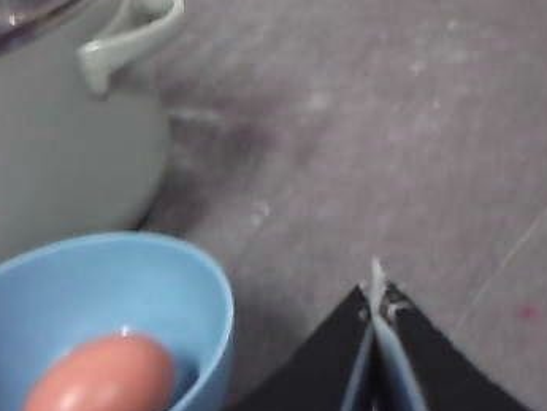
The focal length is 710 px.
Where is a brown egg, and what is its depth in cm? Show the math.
Pixel: (100, 384)
Endpoints: (34, 387), (173, 383)
Size in pixels = √((173 - 34)² + (387 - 383)²) = 139 px
Actual size ≈ 5.0 cm
Distance from the camera = focal length · actual size / size in pixels = 710 · 5.0 / 139 = 25.5 cm
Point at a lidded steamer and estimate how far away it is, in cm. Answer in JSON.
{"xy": [8, 142], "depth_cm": 29.1}
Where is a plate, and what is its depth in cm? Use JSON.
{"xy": [65, 332], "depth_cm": 30.3}
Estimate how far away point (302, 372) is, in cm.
9.4
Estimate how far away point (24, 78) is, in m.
0.293
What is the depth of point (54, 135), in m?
0.307
